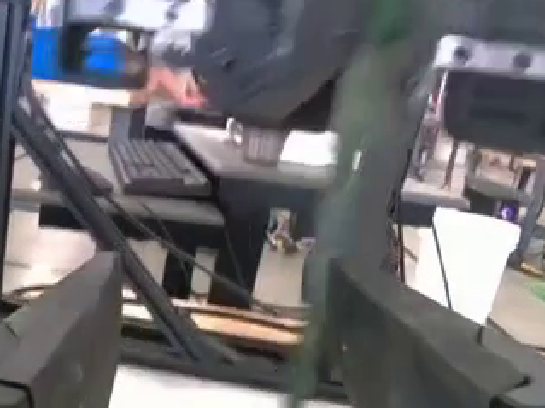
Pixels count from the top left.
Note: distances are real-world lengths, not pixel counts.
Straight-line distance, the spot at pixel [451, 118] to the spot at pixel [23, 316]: 17.4cm.
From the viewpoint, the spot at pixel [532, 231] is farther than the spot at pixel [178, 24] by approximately 441.4cm.
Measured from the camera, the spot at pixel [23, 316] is 7.1cm away.
